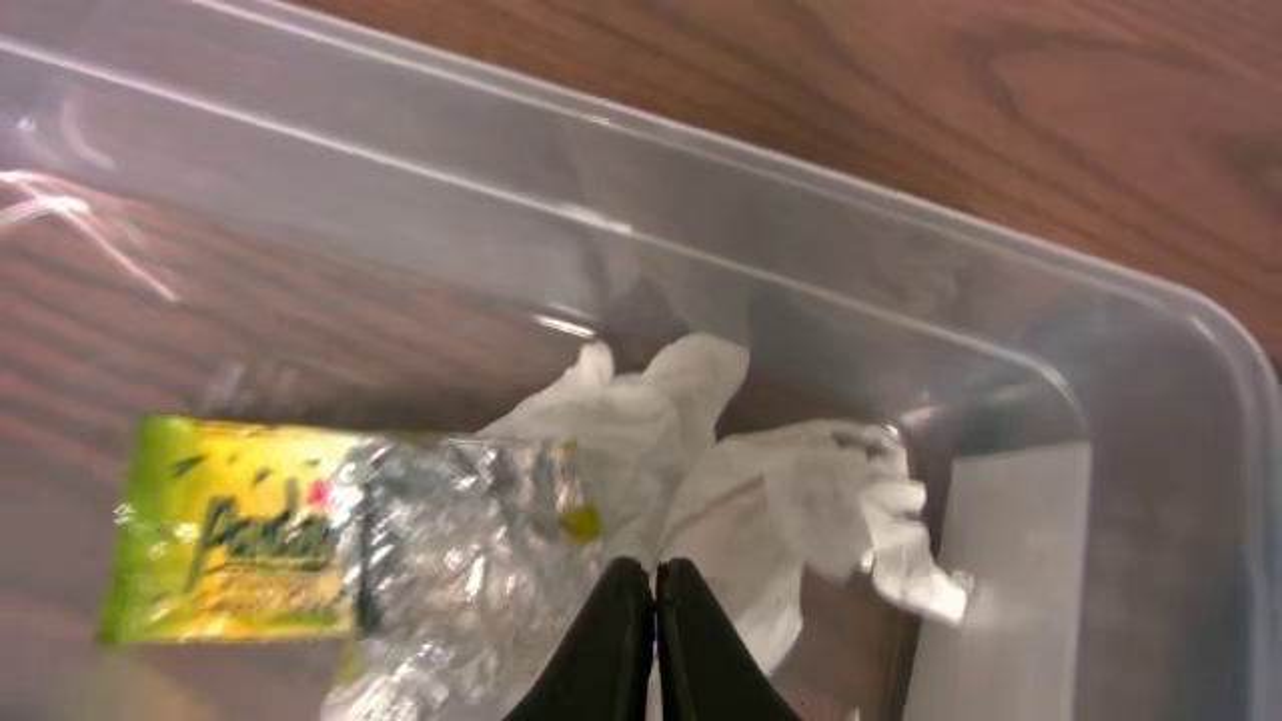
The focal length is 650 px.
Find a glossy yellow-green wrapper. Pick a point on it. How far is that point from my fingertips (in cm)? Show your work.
Where the fingertips would meet: pixel (639, 592), depth ≈ 9.5 cm
Glossy yellow-green wrapper: pixel (229, 563), depth ≈ 14.7 cm
Ahead = object depth - fingertip depth = 14.7 - 9.5 = 5.2 cm
Right of the fingertips ≈ -9.4 cm
Down from the fingertips ≈ 1.2 cm
Straight-line distance = √(ahead² + right² + down²) = √(5.2² + (-9.4)² + 1.2²) = 10.8 cm
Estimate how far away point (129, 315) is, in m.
0.187
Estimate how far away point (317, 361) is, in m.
0.189
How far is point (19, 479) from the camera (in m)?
0.172
